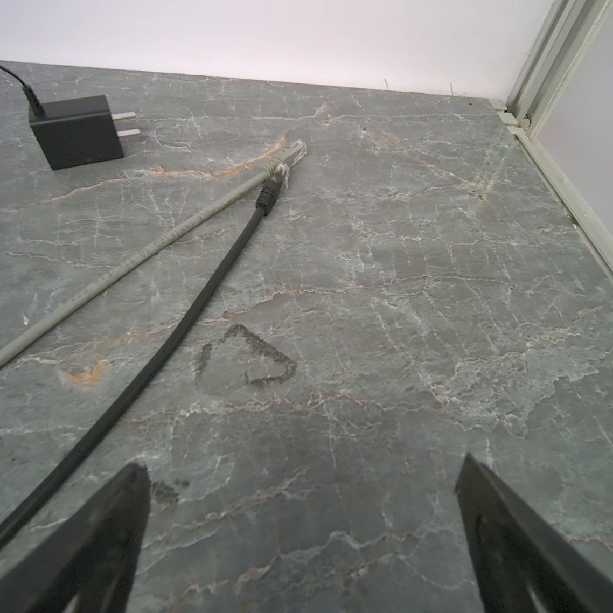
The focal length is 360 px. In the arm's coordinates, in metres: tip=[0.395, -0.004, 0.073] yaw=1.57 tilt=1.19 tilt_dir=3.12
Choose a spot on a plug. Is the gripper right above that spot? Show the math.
Plug: pixel (74, 124)
Going straight down, the gripper lands at: (292, 528)
Error right in the picture ≈ -0.150 m
Error up in the picture ≈ 0.209 m
Picture right, in the arm's axes = (cos(yaw), sin(yaw)) = (cos(1.57), sin(1.57)) = (0.001, 1.000)
Picture up, in the arm's axes = (-sin(yaw), cos(yaw)) = (-1.000, 0.001)
Move = error right × picture right + error up × picture up = -0.150 × (0.001, 1.000) + 0.209 × (-1.000, 0.001) = (-0.209, -0.150) m
Goal = tip + move = (0.395, -0.004) + (-0.209, -0.150) = (0.186, -0.154) m
Length of the move = √((-0.209)² + (-0.150)²) = 0.257 m
Lined up (within 0.02 m)? 0.257 ≥ 0.02, so no
